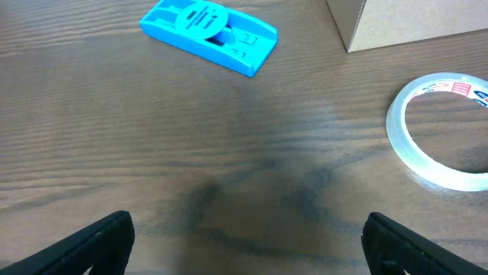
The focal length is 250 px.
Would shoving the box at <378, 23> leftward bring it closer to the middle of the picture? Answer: yes
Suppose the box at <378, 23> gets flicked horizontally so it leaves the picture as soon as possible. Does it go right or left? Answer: right
